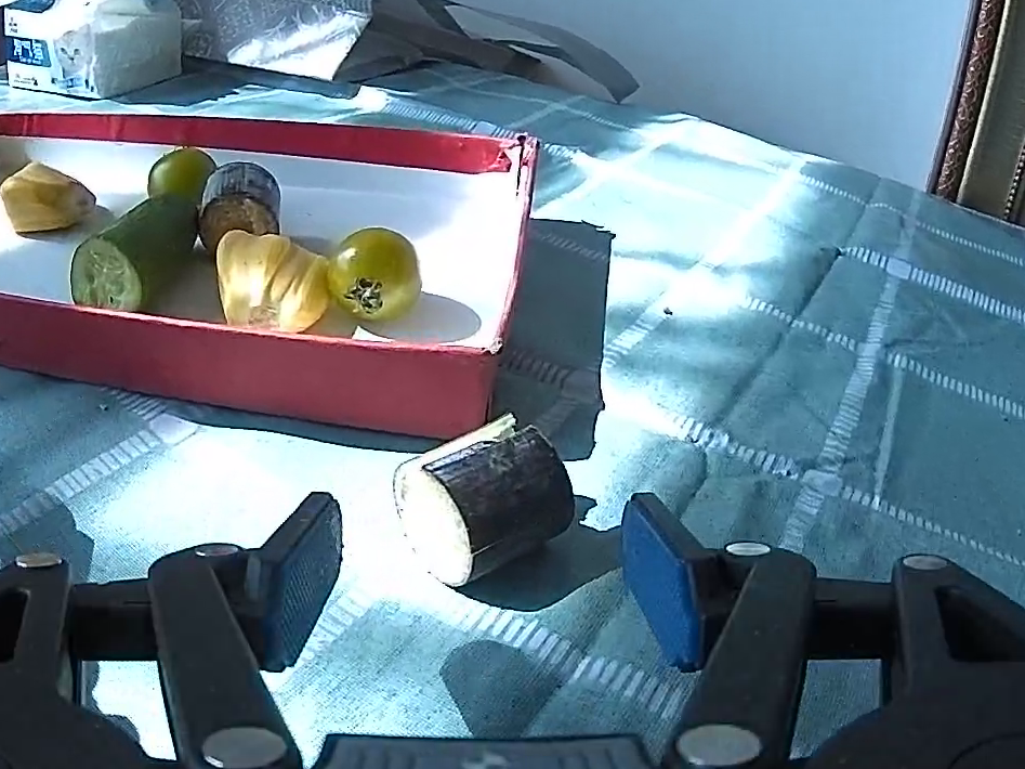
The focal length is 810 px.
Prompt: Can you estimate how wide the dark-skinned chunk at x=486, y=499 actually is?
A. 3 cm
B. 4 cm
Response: B.

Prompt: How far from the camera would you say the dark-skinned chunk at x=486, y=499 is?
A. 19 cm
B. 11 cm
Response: A.

